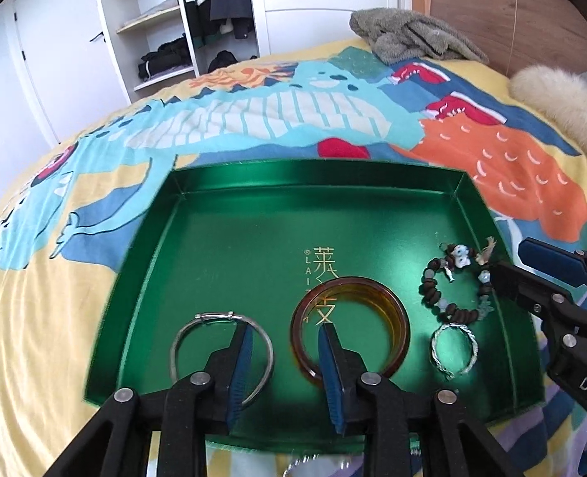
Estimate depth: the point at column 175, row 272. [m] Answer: 0.194 m
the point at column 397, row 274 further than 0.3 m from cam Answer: no
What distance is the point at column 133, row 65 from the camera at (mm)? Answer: 975 mm
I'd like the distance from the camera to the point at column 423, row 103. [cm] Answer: 36.4 cm
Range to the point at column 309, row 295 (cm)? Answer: 16.4 cm
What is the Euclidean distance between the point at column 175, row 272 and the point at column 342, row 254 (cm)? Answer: 13.5 cm
